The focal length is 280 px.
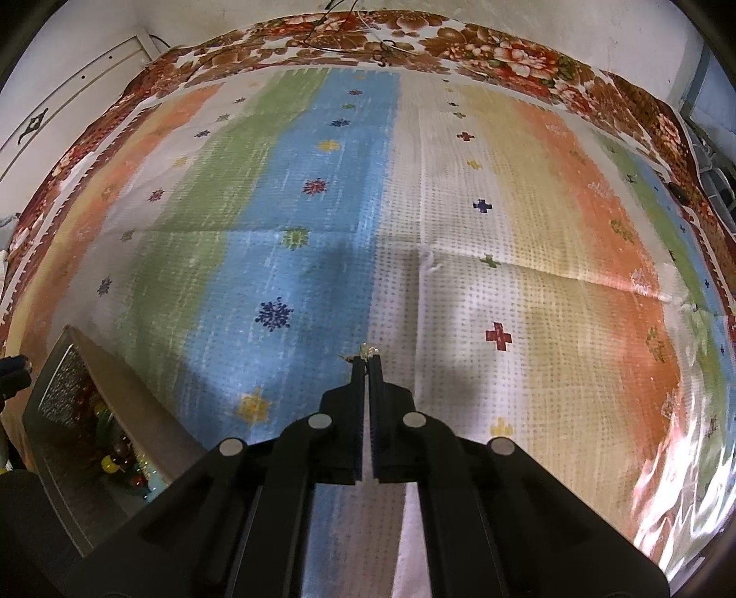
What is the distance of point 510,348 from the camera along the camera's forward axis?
16.2 cm

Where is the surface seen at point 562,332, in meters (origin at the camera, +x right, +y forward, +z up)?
(0.140, 0.166, -0.025)

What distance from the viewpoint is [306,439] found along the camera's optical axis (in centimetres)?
6.9

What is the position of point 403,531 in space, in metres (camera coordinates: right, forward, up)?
(0.019, 0.110, -0.123)

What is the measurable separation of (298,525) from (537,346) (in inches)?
6.92

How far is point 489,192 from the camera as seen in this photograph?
22.7 centimetres

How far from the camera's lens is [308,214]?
0.686ft

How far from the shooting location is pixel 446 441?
67mm

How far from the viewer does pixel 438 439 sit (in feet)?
0.226

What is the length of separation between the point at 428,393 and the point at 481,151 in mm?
255

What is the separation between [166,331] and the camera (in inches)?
6.47

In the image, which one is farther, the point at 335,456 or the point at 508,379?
the point at 508,379

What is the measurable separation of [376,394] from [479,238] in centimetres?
15.6

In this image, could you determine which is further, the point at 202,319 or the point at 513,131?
the point at 513,131

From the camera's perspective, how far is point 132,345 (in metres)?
0.159

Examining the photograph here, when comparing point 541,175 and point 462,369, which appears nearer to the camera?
point 462,369

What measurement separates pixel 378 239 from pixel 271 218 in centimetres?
8.7
